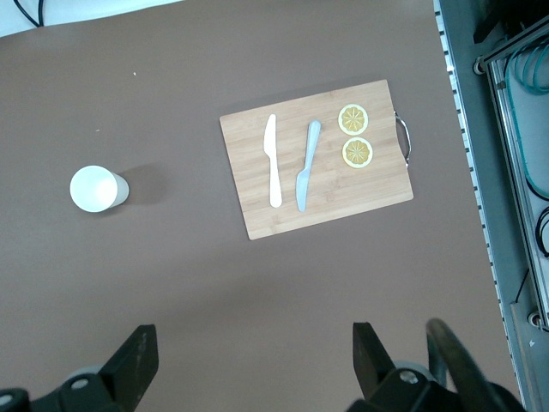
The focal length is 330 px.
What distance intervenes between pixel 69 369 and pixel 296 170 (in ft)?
1.871

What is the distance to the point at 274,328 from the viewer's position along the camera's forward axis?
64.3 cm

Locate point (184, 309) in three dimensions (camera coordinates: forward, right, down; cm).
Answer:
(63.2, -17.7, 19.5)

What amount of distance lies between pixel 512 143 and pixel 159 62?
4.568 ft

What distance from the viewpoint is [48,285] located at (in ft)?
2.025

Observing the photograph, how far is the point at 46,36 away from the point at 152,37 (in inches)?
7.55

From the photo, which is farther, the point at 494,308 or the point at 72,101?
the point at 494,308

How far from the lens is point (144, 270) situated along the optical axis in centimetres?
62.6

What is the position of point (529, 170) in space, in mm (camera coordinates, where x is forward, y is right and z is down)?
(1349, 1039, -152)

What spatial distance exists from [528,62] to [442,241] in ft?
3.656

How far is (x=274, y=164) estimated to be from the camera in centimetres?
62.0

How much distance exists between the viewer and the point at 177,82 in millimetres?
621

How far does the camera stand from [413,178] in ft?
2.130

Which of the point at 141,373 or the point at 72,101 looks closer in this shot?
the point at 141,373

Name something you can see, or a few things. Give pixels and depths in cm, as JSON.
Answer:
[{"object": "cutting board", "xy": [316, 160], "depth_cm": 62.6}]

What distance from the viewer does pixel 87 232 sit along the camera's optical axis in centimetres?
61.9

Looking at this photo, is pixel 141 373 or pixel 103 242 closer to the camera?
pixel 141 373

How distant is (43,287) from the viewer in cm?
61.7
